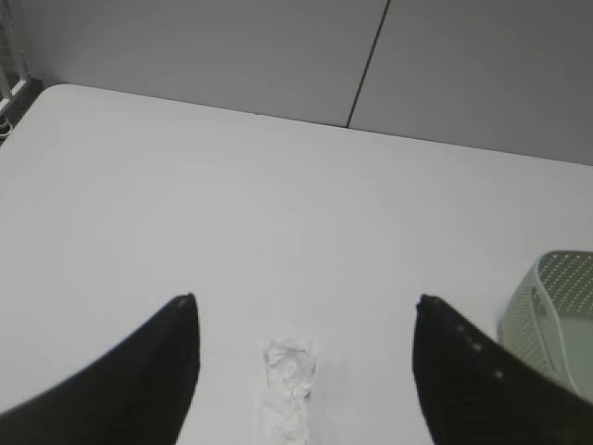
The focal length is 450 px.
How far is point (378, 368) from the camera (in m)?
0.399
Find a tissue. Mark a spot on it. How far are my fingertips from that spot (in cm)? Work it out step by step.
Where the fingertips would meet: pixel (307, 332), depth ≈ 12.0 cm
Tissue: pixel (288, 384), depth ≈ 35.3 cm
Forward = object depth − fingertip depth = 35.3 − 12.0 = 23.3 cm
Right of the fingertips ≈ -1.0 cm
Down from the fingertips ≈ 10.2 cm
Straight-line distance = √(forward² + right² + down²) = √(23.3² + (-1.0)² + 10.2²) = 25.5 cm
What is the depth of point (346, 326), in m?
0.420
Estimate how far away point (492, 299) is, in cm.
46.9
